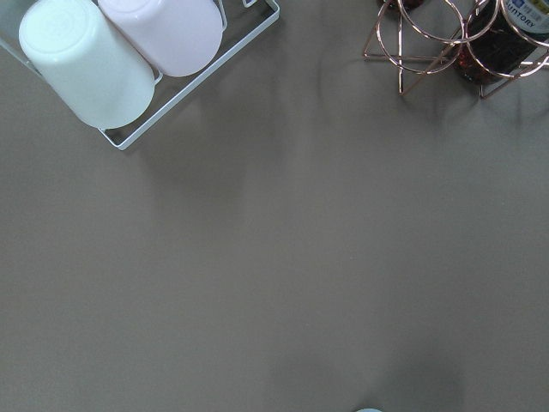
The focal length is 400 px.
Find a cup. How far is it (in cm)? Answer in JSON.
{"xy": [90, 64], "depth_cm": 27.3}
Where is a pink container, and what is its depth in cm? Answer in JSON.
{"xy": [176, 33], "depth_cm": 29.7}
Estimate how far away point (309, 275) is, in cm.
41.3
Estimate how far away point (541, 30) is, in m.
0.327
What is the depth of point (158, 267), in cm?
40.8
